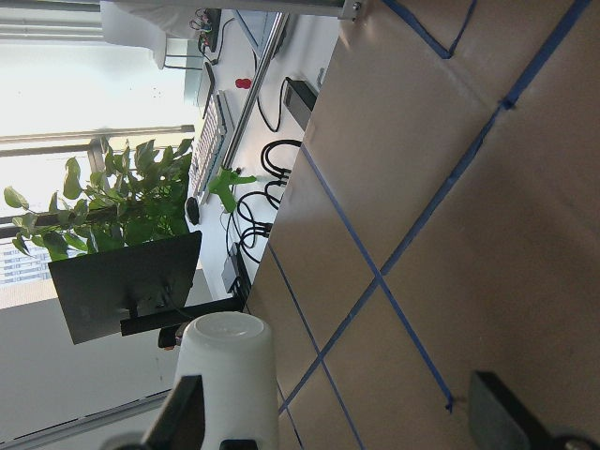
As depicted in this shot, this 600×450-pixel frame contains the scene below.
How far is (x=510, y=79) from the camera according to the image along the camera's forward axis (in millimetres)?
336

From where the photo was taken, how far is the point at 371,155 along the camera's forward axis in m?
0.50

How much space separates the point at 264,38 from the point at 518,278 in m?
0.64

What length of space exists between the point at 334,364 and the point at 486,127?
0.44 meters

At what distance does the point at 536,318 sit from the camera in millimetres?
349

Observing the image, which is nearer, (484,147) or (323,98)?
(484,147)

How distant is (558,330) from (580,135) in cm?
14.7

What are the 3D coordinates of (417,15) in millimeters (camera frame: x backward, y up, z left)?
(-408, 197, -108)

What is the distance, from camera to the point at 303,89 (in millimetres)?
740

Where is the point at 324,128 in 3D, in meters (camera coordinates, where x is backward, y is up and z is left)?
(-0.583, 0.129, -0.031)

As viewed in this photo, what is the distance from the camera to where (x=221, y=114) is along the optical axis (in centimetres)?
109.8

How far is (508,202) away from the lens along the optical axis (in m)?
0.35

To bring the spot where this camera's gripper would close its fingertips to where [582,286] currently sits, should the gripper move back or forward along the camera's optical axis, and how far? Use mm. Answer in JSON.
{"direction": "forward", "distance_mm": 152}

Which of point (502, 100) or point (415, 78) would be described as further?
point (415, 78)

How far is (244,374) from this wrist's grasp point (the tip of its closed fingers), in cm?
15.4

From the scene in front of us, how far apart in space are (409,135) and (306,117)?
0.990ft

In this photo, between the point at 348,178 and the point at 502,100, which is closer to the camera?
the point at 502,100

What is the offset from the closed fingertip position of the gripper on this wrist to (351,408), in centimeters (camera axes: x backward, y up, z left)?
(-48.2, -21.3, -6.1)

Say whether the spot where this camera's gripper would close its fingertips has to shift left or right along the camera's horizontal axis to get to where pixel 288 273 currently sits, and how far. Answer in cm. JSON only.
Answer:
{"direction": "left", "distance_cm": 3.6}

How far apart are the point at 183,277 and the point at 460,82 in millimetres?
902

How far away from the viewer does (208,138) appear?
1.20 metres

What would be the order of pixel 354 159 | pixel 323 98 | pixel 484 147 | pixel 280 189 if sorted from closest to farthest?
pixel 484 147 < pixel 354 159 < pixel 323 98 < pixel 280 189

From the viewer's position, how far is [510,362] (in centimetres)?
37.8

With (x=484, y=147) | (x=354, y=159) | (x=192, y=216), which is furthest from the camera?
(x=192, y=216)

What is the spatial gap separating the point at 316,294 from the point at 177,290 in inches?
23.56

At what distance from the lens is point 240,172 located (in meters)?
1.11

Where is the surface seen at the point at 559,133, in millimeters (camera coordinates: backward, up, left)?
(-310, 65, -183)
